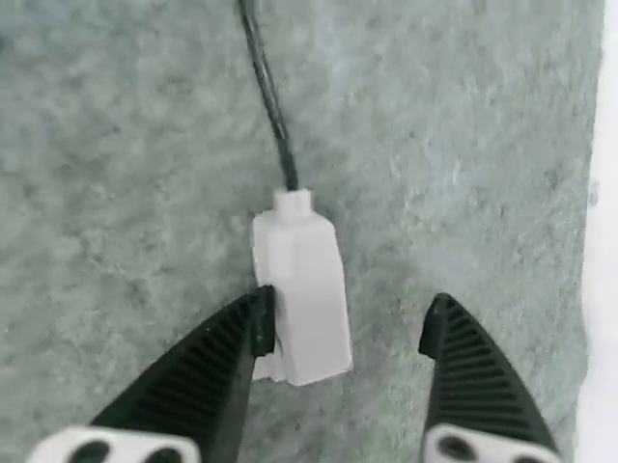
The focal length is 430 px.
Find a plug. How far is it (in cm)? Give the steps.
Position in the image: (296, 258)
Endpoints: (301, 189), (302, 385)
Span in pixels = √((302 - 301)² + (385 - 189)²) = 196 px
Real span ≈ 5.8 cm
Depth = focal length × real span / span in pixels = 430 × 5.8 / 196 = 12.7 cm
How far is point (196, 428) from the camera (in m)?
0.080
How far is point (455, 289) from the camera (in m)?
0.205
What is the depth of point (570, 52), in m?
0.210
